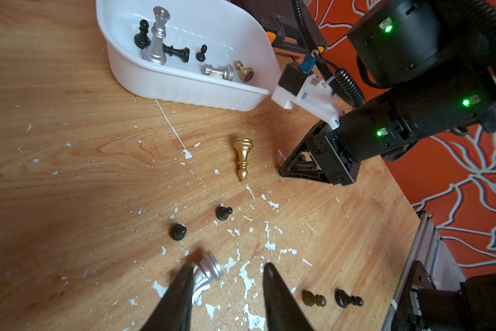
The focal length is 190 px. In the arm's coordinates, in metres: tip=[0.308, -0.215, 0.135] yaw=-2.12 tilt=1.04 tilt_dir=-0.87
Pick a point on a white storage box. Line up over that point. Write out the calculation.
White storage box: at (187, 88)
Going straight down, the gripper lands at: (170, 272)
Gap right in the picture ≈ -0.016 m, ignoring height (the point only appears right of the landing spot because of the viewpoint)
Gap up in the picture ≈ 0.184 m
Picture right, in the arm's axes = (cos(yaw), sin(yaw)) = (cos(-2.12), sin(-2.12)) = (-0.522, -0.853)
Picture up, in the arm's axes = (-sin(yaw), cos(yaw)) = (0.853, -0.522)
Move = gap right · picture right + gap up · picture up = -0.016 · (-0.522, -0.853) + 0.184 · (0.853, -0.522) = (0.165, -0.082) m
New position = tip + move = (0.308, -0.215) + (0.165, -0.082) = (0.473, -0.297) m
Distance to move = √(0.165² + (-0.082)²) = 0.184 m
Lined up to begin with (within 0.02 m)? 0.184 ≥ 0.02, so no
